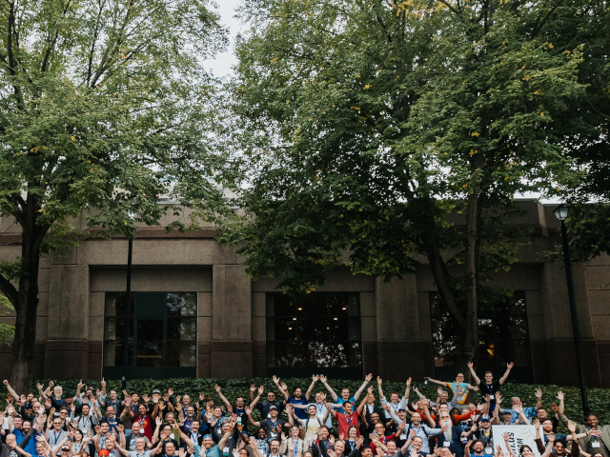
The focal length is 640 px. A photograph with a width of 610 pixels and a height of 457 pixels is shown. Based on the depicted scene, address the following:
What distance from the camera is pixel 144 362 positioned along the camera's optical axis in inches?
995

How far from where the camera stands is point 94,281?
25402mm

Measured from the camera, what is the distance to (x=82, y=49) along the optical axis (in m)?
20.7

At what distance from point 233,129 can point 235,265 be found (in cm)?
695

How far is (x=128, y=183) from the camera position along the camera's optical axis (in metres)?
16.7

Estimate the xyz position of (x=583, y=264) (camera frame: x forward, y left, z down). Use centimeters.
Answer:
(2721, -1081, 148)

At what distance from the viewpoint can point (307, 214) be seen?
65.1 feet

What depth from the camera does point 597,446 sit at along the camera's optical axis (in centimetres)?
1259

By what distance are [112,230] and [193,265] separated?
7374 mm

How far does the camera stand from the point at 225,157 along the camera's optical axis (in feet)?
64.7

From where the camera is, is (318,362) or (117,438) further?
(318,362)

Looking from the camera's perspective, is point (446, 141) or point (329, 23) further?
point (329, 23)

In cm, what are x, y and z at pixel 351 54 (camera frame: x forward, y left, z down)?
(1832, -119, -480)

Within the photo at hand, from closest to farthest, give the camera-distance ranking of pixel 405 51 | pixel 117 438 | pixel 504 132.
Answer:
1. pixel 117 438
2. pixel 504 132
3. pixel 405 51

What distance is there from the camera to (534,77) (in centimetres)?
1505

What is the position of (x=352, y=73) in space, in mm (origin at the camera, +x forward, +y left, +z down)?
(18668, -1246, -4359)

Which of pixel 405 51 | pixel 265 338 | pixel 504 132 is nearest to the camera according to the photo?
pixel 504 132

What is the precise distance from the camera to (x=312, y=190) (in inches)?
755

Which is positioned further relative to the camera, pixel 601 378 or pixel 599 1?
pixel 601 378

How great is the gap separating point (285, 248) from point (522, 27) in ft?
29.7

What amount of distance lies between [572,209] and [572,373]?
723 centimetres

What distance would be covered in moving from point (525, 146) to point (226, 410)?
9742 millimetres

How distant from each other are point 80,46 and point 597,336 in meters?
22.1
